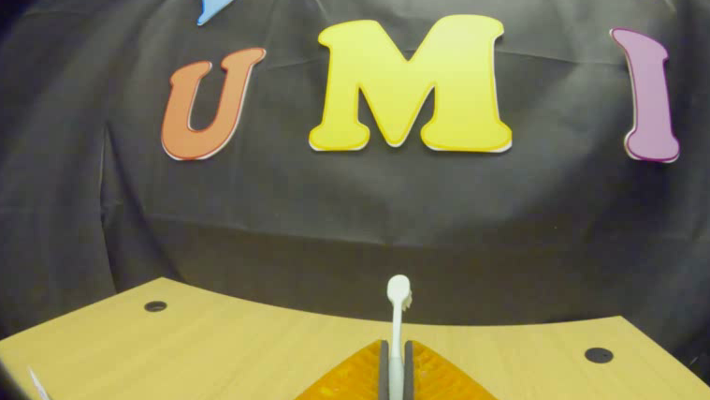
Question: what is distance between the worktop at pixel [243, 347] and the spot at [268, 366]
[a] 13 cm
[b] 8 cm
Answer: b

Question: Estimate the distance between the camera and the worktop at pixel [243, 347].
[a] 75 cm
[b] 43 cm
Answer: b

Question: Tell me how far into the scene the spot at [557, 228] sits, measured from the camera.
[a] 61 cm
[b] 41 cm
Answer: b

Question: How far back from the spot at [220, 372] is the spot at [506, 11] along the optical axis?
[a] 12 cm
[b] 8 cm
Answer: b

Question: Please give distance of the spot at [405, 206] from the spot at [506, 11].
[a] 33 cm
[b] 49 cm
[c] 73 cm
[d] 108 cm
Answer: b

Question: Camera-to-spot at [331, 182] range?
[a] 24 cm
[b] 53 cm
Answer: b

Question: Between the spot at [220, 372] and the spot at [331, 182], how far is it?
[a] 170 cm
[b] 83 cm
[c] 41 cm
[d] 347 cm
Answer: c

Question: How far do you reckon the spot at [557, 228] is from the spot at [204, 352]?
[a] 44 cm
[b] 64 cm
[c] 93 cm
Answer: b

